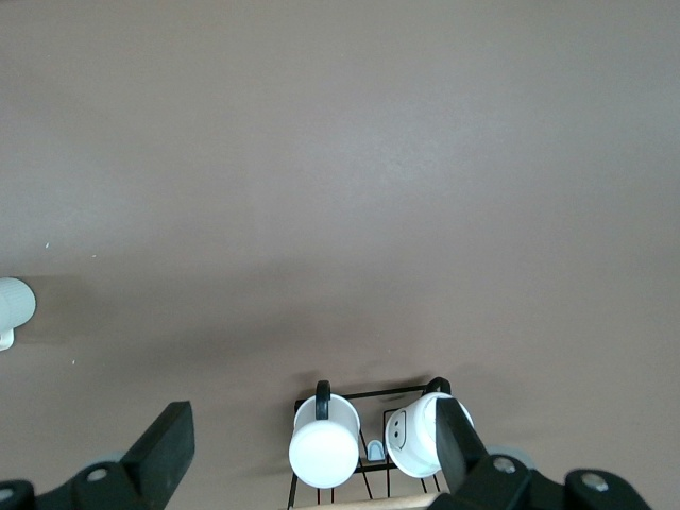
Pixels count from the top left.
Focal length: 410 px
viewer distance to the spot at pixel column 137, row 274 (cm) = 62.7
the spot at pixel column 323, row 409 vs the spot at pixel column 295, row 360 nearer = spot at pixel column 323, row 409
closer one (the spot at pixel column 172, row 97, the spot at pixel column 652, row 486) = spot at pixel column 172, row 97
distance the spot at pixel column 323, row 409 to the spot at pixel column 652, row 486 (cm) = 59.3
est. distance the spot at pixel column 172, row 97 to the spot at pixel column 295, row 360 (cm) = 43.5
